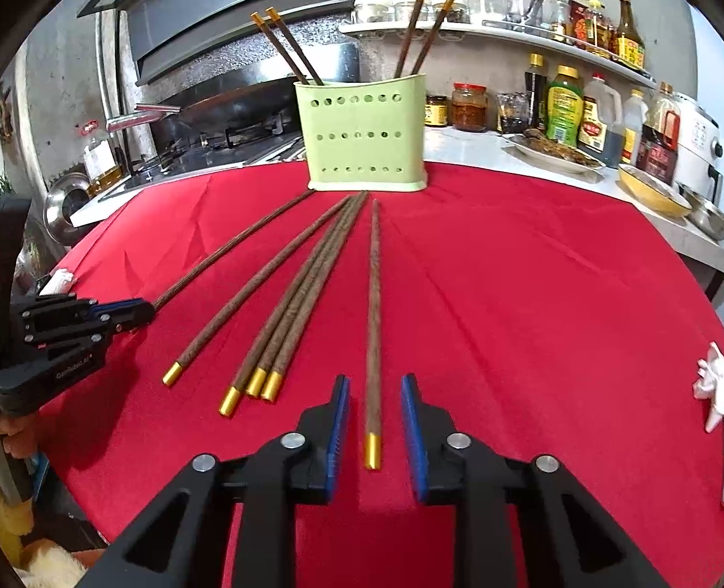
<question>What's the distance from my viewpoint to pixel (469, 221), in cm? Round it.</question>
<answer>Approximately 26 centimetres.</answer>
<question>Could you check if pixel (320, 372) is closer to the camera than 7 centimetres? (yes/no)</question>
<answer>no</answer>
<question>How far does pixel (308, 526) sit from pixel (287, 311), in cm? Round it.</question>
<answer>12 centimetres</answer>
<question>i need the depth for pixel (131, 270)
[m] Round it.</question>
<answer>0.26 metres.</answer>
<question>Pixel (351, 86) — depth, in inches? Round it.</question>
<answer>The depth is 10 inches.</answer>
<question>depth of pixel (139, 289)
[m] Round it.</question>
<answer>Around 0.23 metres.</answer>
